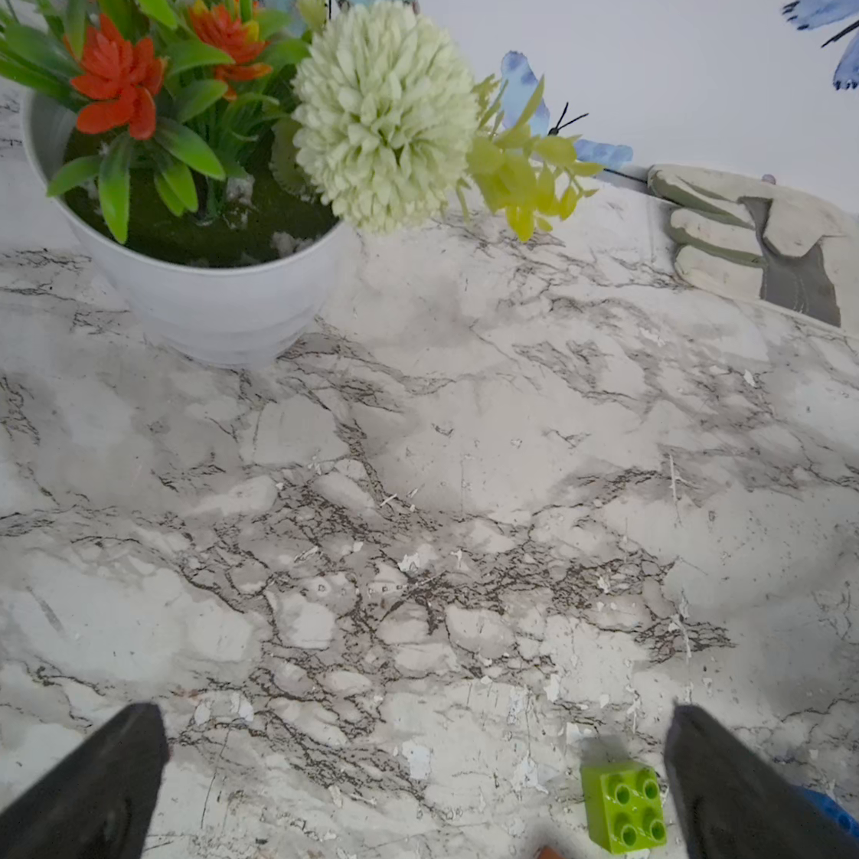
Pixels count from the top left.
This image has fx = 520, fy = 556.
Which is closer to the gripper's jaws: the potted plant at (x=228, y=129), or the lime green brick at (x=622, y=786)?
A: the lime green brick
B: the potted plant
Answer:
B
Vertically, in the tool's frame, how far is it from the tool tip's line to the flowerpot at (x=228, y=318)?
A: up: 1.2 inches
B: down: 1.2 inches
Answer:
A
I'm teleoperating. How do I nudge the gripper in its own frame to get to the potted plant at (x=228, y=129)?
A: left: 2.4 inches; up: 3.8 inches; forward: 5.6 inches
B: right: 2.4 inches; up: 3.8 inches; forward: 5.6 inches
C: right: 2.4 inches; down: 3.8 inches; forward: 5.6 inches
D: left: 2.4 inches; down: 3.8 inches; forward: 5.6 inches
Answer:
A
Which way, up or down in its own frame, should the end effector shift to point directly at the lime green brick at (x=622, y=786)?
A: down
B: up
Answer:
A
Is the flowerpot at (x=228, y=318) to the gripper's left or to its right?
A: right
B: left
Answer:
B
